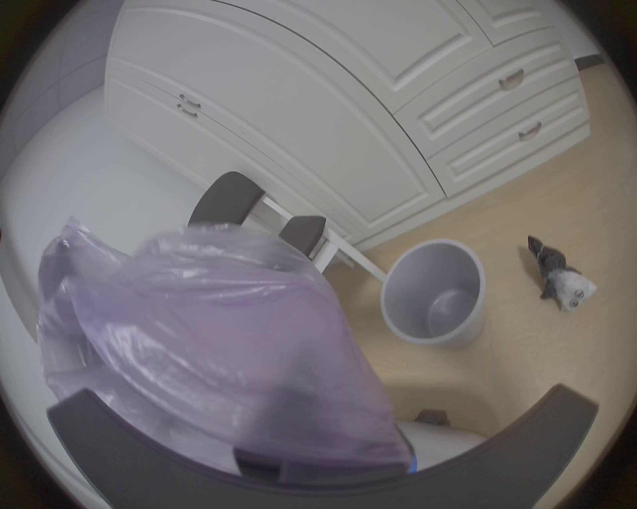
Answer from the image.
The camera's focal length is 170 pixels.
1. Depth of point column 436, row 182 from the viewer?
51.3 cm.
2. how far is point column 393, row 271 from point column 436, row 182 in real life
39.7 cm.
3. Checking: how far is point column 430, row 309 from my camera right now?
47.6 cm.
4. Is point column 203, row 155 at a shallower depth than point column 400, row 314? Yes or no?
No.
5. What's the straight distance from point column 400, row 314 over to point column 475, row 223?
45.0 cm.
